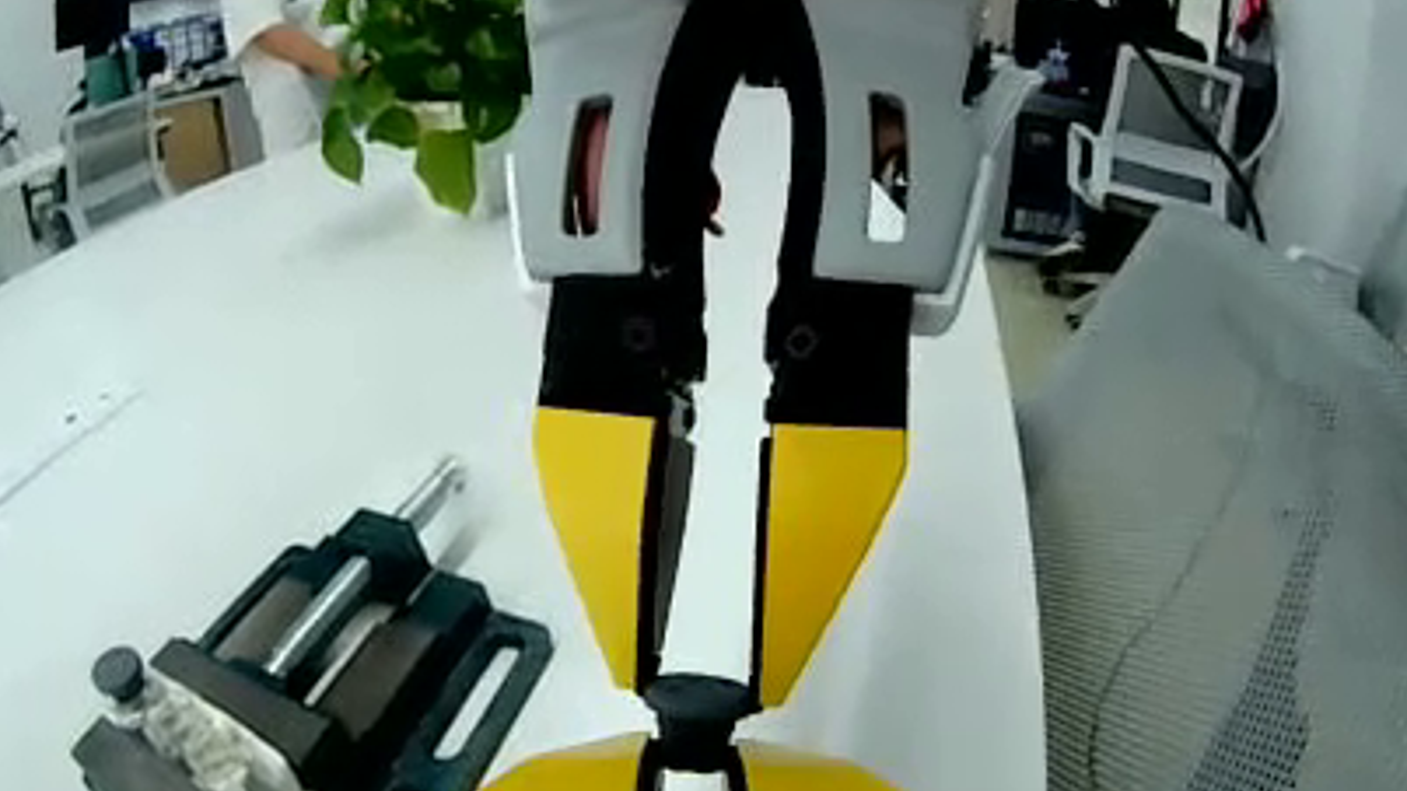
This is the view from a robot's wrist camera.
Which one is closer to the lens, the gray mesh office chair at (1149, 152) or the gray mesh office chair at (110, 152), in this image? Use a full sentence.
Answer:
Measured from the camera, the closer of the gray mesh office chair at (1149, 152) and the gray mesh office chair at (110, 152) is the gray mesh office chair at (1149, 152).
